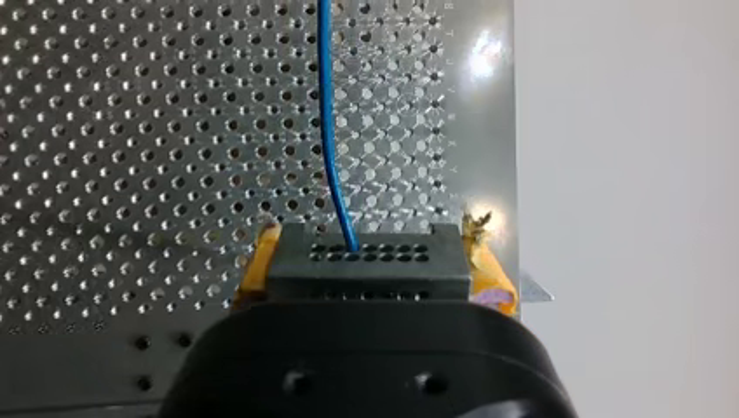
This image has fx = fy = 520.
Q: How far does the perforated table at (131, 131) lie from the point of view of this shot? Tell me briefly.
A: The perforated table at (131, 131) lies at roughly 37.9 cm from the camera.
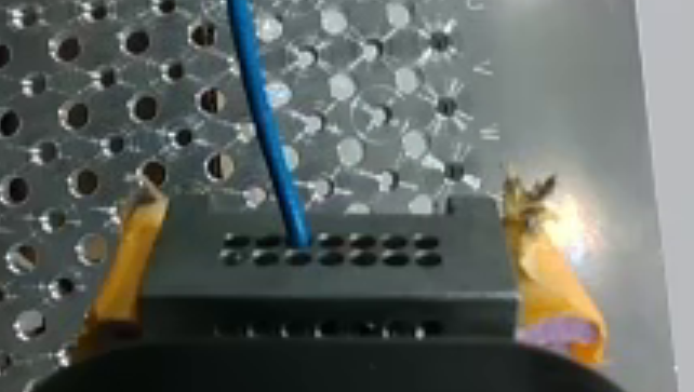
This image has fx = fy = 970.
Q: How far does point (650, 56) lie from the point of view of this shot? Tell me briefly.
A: Point (650, 56) lies at roughly 31.2 cm from the camera.
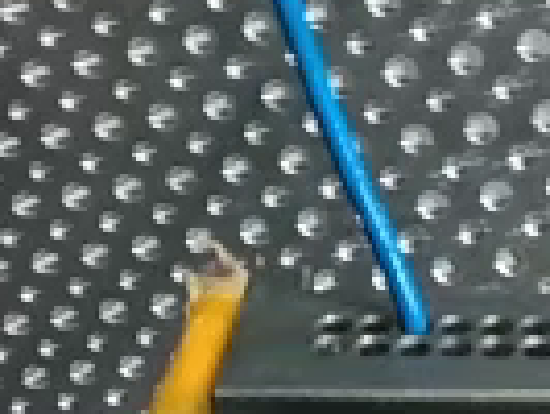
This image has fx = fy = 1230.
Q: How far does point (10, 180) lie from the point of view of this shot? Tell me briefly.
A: Point (10, 180) lies at roughly 42.5 cm from the camera.
